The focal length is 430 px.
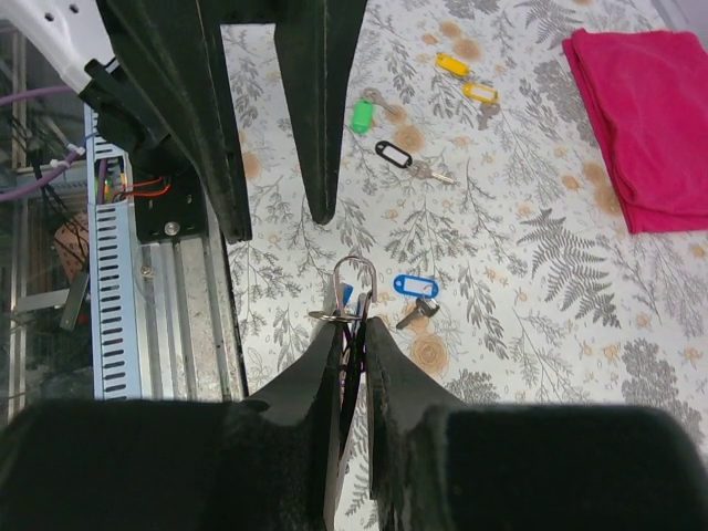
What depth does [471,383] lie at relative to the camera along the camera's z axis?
17.11 inches

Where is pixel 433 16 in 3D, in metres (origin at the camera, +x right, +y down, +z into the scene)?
(0.107, -0.361, 0.610)

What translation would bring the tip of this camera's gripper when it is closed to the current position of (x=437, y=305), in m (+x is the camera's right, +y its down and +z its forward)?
(0.084, 0.019, 0.307)

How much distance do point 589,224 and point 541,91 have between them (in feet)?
0.66

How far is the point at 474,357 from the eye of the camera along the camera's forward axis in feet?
1.46

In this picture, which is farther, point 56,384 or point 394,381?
point 56,384

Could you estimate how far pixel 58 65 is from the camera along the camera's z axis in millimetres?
325

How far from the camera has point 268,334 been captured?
428 mm

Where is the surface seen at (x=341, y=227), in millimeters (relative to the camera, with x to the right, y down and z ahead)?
(-18, -47, 478)

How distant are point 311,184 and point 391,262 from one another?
0.34 m

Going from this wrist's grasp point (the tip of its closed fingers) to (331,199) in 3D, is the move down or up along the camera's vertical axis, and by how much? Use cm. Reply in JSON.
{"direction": "up", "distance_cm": 4.1}

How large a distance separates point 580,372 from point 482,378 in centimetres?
10.8

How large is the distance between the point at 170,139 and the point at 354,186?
19.7 centimetres

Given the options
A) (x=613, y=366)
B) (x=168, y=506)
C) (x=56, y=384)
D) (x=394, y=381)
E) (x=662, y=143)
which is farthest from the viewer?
(x=662, y=143)

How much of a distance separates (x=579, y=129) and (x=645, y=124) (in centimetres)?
8.1

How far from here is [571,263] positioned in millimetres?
496

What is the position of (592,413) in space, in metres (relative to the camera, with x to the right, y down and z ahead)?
(0.019, 0.011, 0.034)

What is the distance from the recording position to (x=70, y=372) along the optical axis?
15.52 inches

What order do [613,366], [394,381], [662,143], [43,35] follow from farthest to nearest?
[662,143], [613,366], [43,35], [394,381]

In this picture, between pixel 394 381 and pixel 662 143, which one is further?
pixel 662 143

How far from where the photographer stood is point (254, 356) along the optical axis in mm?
419

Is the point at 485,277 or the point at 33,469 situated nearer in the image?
the point at 33,469

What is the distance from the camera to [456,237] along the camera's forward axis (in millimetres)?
490

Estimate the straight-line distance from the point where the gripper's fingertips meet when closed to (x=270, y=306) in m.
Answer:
0.30

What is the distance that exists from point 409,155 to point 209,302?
28.3 cm

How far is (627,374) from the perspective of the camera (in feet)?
1.50

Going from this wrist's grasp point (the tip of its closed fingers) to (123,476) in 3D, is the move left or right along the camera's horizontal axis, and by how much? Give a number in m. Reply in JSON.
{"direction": "left", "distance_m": 0.016}
